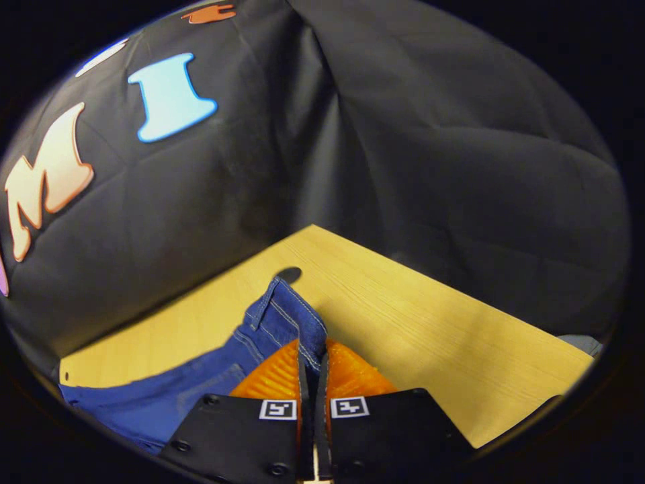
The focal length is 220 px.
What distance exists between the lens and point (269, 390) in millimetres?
73

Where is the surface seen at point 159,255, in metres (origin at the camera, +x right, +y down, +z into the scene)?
(-0.326, 0.028, 0.339)

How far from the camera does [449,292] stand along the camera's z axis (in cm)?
23.4

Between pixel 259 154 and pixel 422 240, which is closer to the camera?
pixel 259 154

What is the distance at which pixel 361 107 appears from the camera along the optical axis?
49.0cm

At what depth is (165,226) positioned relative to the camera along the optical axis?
1.098 feet

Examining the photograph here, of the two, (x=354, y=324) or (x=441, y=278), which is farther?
(x=441, y=278)

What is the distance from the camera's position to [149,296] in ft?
1.116

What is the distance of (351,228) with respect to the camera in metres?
0.672

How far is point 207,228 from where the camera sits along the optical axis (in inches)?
15.62

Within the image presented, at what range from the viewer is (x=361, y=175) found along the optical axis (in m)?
0.625

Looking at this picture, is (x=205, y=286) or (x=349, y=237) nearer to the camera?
(x=205, y=286)

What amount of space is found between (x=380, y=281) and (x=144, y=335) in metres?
0.466

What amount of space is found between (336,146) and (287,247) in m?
0.351

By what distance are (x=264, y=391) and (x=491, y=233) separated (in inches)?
24.94

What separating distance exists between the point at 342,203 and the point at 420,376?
0.540 m

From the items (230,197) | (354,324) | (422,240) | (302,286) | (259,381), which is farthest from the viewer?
(422,240)

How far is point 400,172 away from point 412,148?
0.294 feet

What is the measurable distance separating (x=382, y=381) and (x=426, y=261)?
26.66 inches

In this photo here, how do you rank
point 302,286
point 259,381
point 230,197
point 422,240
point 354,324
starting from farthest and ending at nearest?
point 422,240 > point 230,197 > point 302,286 > point 354,324 > point 259,381

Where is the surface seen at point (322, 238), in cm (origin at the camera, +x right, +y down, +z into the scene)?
(-0.1, -0.7, 46.6)

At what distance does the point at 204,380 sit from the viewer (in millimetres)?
177

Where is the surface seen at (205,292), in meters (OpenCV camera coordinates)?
(-0.241, 0.116, 0.384)
